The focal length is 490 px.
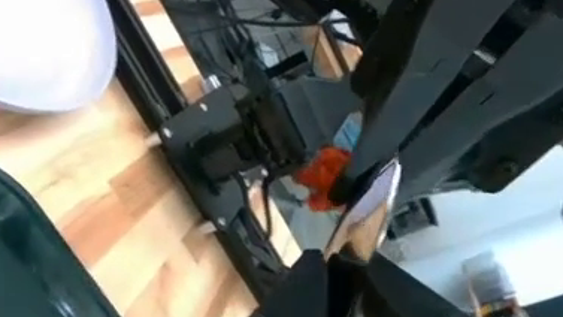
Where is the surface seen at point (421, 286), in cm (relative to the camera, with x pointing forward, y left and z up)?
(8.3, -2.5, -2.2)

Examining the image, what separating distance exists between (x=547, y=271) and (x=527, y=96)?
14.953 feet

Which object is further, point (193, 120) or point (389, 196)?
point (193, 120)

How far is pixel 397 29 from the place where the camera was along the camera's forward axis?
15.5cm

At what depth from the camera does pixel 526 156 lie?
15.4cm

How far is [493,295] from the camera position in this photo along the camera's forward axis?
4076mm

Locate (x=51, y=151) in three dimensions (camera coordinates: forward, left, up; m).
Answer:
(0.370, 0.173, 0.005)

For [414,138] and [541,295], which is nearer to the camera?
[414,138]

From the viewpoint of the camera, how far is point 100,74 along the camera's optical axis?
0.416m

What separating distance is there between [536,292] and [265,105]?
14.099ft

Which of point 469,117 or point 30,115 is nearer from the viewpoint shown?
point 469,117

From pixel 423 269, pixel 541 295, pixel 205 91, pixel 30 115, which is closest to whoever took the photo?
pixel 30 115

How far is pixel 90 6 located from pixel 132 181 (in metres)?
0.161

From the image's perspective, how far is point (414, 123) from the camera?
126 mm

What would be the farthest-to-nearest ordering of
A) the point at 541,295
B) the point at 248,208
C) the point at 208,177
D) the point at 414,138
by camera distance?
the point at 541,295
the point at 248,208
the point at 208,177
the point at 414,138

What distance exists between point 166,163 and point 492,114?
41.4cm

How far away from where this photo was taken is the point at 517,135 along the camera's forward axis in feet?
0.496

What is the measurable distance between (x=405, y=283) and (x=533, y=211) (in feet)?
15.490

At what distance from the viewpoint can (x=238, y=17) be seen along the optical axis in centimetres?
279.1

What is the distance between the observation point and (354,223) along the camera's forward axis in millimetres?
105

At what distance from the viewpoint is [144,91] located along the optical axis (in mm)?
495

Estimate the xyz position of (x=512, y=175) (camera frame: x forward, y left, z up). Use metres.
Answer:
(0.160, -0.078, -0.006)

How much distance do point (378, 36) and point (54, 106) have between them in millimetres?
266
